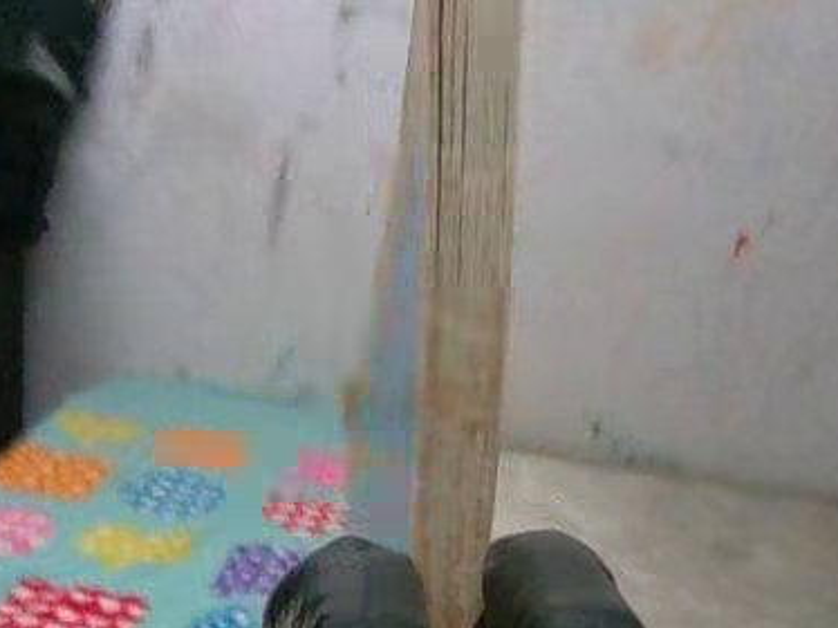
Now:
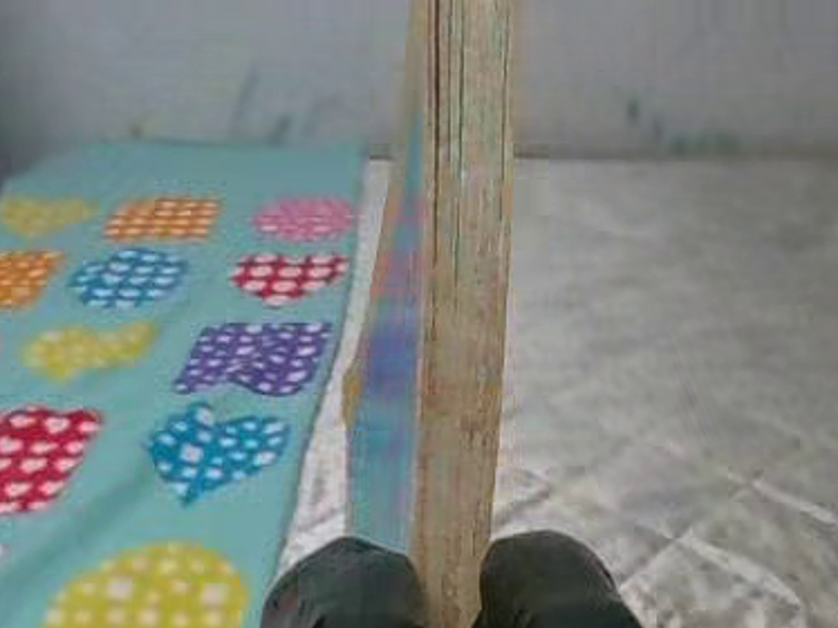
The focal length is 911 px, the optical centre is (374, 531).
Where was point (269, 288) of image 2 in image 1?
[293, 522]
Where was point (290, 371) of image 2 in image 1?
hidden
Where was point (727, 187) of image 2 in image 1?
[672, 501]
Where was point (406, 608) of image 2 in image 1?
on the gripper
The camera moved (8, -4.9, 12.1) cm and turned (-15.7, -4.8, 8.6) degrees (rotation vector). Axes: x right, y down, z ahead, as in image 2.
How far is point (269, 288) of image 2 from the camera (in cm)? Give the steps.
In image 1: (293, 522)
Lens distortion: small
With the camera's turn undone = (293, 522) rotated by (15.7, 4.8, -8.6) degrees = (348, 274)
Disparity in x = 348 - 269 = 79 px
Pixels from centre = 348 - 374 = -26 px
Depth = (focal length * move right - pixels from centre * move ahead) / disparity = (911 * 8 - (-26) * 12.1) / 79 = (7288 - (-314.6)) / 79 = 7602.6 / 79 = 96.2 cm
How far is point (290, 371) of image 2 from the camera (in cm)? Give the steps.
In image 1: hidden, so can't triangulate
Depth ~ 82.6 cm
